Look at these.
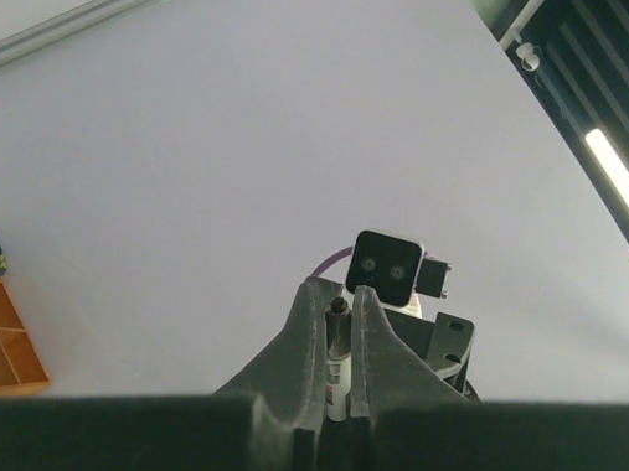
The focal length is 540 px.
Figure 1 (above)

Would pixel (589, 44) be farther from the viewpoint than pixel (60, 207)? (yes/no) yes
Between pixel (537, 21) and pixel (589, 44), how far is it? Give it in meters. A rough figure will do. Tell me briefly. Looks like 0.30 m.
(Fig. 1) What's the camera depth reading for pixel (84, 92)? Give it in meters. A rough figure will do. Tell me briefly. Approximately 0.88 m.
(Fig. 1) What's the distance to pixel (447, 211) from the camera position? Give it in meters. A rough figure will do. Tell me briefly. About 0.87 m from the camera.
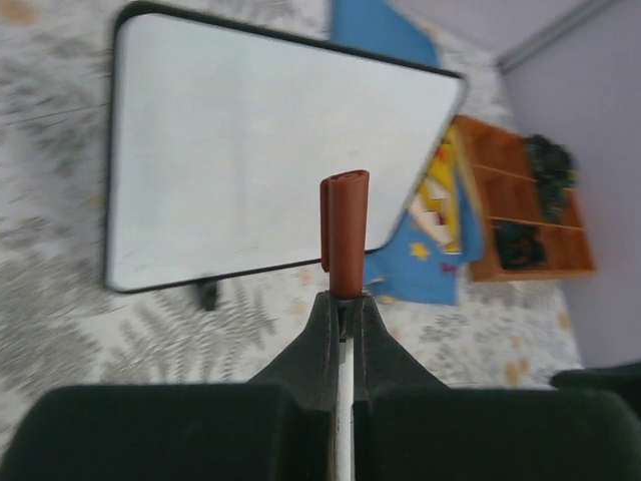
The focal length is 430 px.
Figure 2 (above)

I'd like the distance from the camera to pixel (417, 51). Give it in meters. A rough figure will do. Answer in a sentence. I'd estimate 0.69 m.
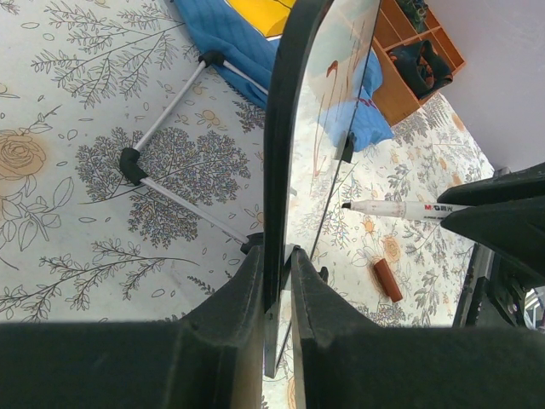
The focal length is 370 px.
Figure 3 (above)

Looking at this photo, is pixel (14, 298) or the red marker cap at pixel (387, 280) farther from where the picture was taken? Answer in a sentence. That's the red marker cap at pixel (387, 280).
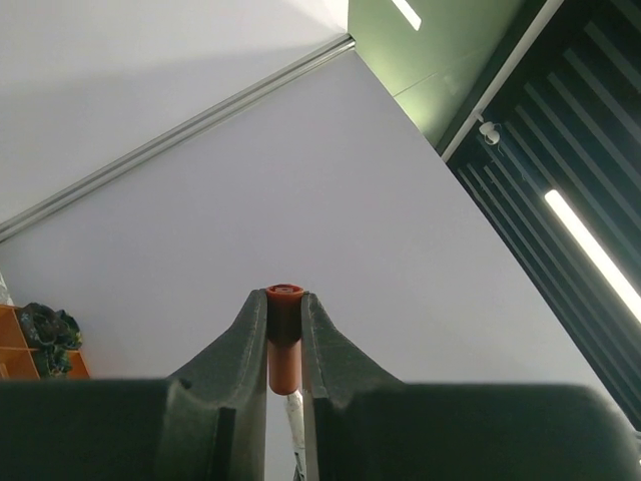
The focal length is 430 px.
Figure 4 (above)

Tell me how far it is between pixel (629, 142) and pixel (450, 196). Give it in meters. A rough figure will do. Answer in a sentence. I'd say 1.43 m.
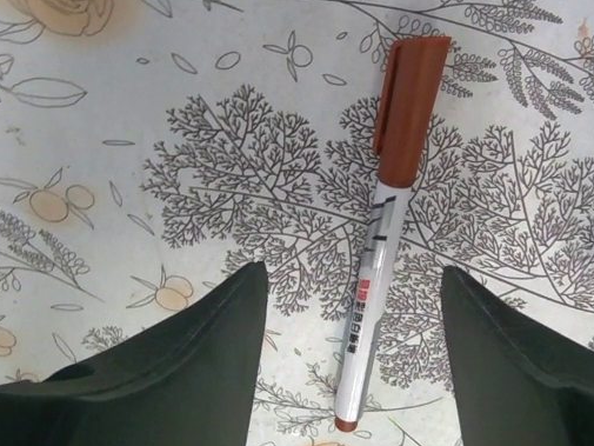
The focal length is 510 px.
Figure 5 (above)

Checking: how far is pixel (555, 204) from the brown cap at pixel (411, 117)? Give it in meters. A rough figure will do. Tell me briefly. Around 0.06 m.
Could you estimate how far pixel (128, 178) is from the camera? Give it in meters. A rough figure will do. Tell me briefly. Somewhere near 0.16 m.
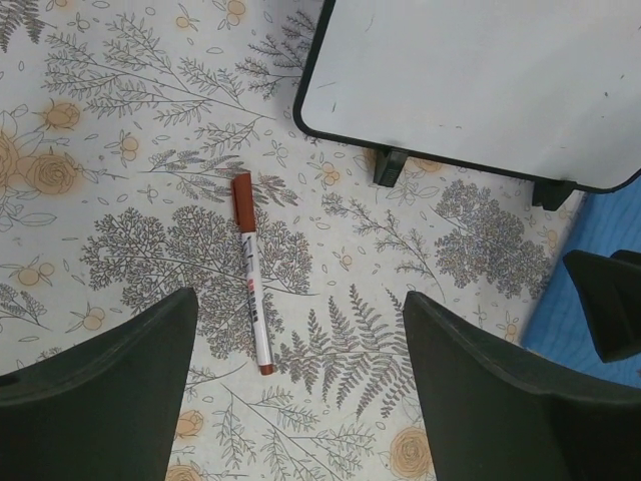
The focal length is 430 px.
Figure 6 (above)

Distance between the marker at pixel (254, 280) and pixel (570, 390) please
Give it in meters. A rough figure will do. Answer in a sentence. My estimate is 0.24 m.
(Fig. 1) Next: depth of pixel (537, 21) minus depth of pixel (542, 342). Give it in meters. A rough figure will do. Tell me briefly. Something like 1.51 m.
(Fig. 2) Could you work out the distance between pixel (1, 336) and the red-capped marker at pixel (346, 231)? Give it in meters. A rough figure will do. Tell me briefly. Looks like 0.30 m.
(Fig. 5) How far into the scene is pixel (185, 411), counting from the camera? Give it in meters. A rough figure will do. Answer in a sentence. That's 0.08 m.
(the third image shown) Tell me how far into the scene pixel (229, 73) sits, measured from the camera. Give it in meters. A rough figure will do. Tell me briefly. Depth: 0.34 m.
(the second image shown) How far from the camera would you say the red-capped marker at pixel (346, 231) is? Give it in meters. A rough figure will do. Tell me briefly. Approximately 0.13 m.
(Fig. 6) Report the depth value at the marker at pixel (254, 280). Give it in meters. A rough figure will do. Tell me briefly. Roughly 0.30 m.
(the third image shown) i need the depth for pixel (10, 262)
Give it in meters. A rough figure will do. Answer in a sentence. Pixel (10, 262) sits about 0.19 m away.
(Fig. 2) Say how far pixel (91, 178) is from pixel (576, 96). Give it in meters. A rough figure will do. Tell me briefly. Roughly 0.87 m.
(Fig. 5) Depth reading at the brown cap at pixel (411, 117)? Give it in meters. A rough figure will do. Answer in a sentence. It's roughly 0.13 m from the lens.
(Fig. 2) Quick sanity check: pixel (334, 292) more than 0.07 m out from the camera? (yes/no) yes
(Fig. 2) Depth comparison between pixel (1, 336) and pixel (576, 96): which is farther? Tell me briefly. pixel (576, 96)
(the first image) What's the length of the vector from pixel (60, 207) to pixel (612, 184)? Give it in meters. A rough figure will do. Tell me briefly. About 2.42 m, straight-line.
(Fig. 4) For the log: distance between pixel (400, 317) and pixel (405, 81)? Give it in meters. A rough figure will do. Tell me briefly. 1.26 m
